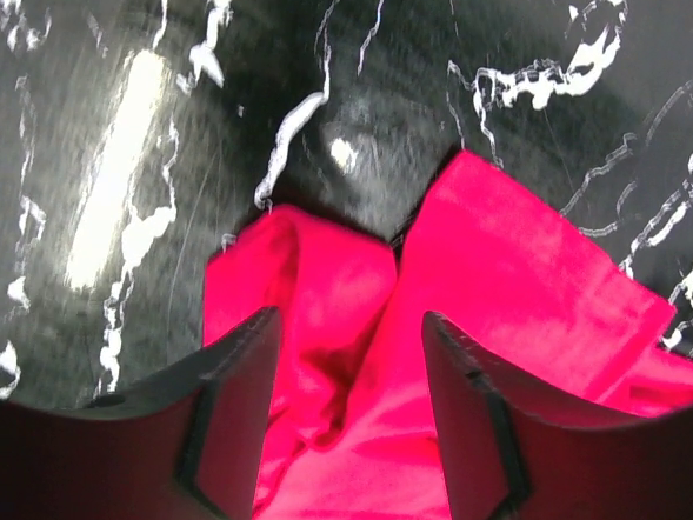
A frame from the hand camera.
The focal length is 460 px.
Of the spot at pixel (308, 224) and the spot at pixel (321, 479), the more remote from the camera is the spot at pixel (321, 479).
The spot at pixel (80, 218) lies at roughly 173 mm from the camera.
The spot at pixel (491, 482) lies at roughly 79 mm from the camera.
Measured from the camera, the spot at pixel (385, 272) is 194 mm away.
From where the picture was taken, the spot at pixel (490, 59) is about 178 mm away.
